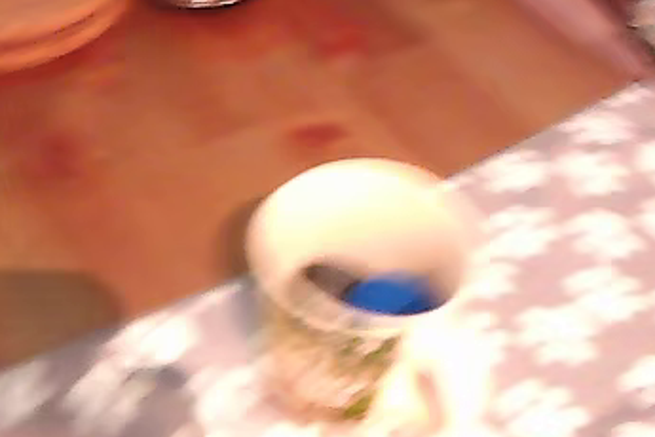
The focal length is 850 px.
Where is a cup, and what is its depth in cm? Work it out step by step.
Pixel: (371, 217)
Edges: (362, 160), (362, 417)
Span in the image = 417 - 160 = 257 px
Physical span ≈ 10.3 cm
Depth = focal length × physical span / span in the image = 850 × 10.3 / 257 = 34.1 cm
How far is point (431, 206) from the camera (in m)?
0.34
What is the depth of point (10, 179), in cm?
43.7
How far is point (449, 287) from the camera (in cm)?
32.3
